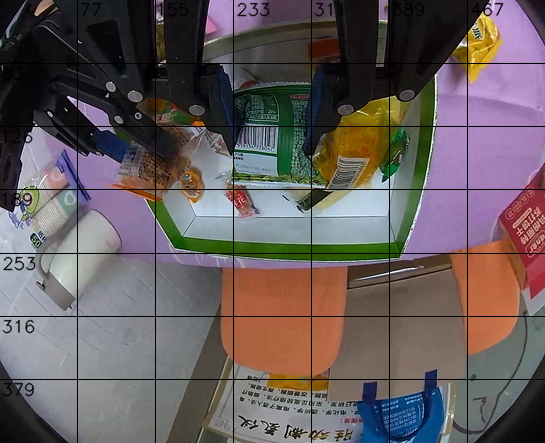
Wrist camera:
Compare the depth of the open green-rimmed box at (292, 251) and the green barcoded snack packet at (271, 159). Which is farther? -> Farther: the open green-rimmed box
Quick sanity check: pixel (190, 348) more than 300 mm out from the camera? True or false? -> true
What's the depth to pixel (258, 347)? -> Maybe 473 mm.
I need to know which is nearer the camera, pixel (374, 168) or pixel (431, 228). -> Pixel (374, 168), it seems.
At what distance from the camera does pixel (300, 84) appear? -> Close to 102 mm.
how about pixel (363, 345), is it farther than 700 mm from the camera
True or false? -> false
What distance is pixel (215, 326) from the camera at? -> Roughly 868 mm.
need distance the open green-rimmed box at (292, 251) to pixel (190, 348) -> It comes to 839 mm.
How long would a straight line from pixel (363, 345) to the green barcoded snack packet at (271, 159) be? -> My estimate is 600 mm.
